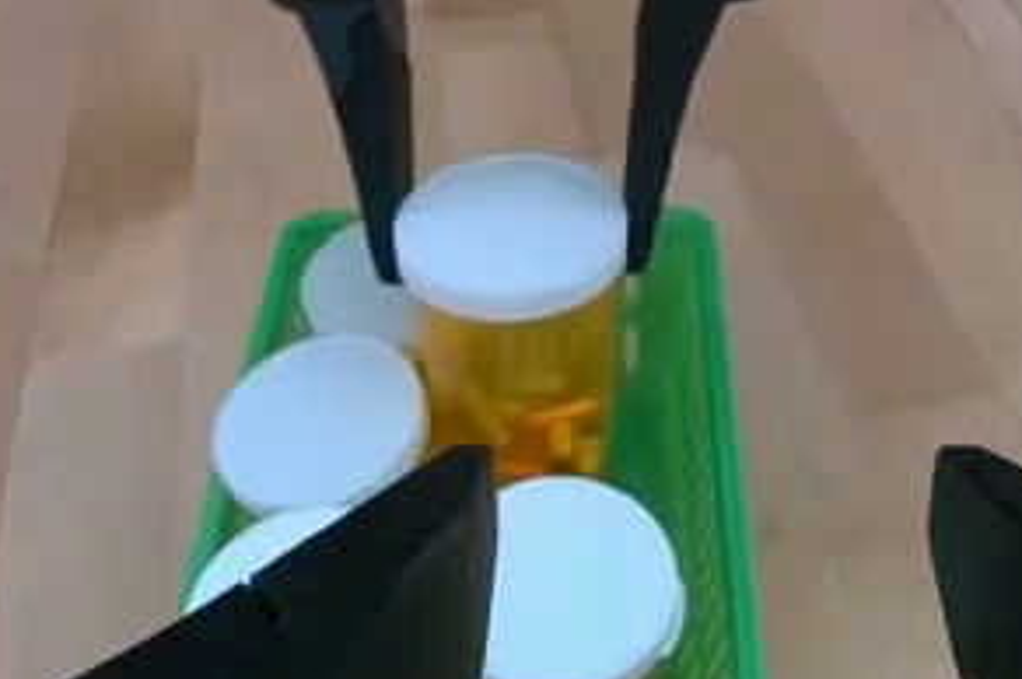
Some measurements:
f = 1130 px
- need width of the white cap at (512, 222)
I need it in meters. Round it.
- That'd be about 0.04 m.
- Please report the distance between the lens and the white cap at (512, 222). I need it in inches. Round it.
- About 9 in from the camera.
